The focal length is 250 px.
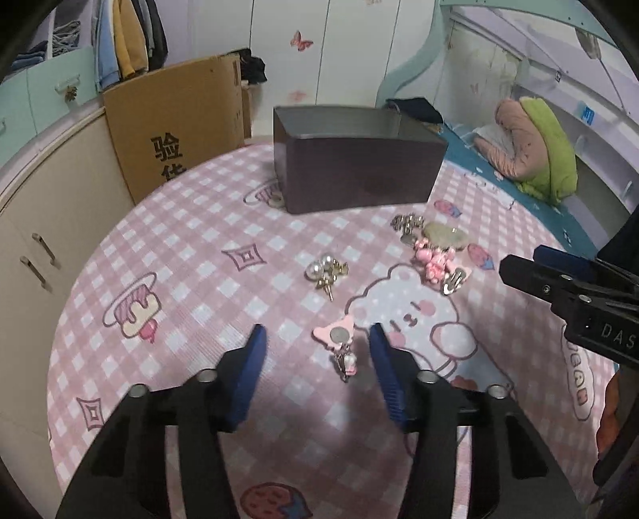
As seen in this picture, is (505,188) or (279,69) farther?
(279,69)

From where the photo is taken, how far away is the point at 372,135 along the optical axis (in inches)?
6.42

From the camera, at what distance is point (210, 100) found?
22.29 inches

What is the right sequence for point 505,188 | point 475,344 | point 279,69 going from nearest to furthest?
point 475,344 → point 505,188 → point 279,69

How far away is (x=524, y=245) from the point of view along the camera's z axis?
0.697ft

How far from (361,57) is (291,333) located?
5.222ft

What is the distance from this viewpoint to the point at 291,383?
4.66 inches

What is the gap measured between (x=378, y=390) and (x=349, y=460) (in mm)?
41

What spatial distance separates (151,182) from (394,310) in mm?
955

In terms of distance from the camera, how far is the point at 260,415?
10.6 cm

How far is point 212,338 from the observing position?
129 millimetres

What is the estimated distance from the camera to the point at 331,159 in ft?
0.555

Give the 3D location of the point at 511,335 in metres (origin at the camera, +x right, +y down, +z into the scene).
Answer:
(0.144, 0.052, 0.141)

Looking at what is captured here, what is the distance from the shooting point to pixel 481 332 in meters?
0.143

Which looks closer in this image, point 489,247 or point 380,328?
point 380,328

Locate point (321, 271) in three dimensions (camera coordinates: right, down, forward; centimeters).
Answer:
(0.0, 0.2, 16.6)

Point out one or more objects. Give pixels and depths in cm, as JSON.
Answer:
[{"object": "grey metal tin", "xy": [360, 171], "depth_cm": 18.4}, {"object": "pink checked cloth", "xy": [192, 247], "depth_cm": 17.2}, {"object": "pink bear charm", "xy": [433, 259], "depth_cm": 17.2}, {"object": "cardboard box", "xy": [176, 123], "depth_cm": 59.0}, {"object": "small pink earring", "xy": [338, 335], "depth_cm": 13.8}, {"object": "pale green stone", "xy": [445, 235], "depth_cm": 19.1}]
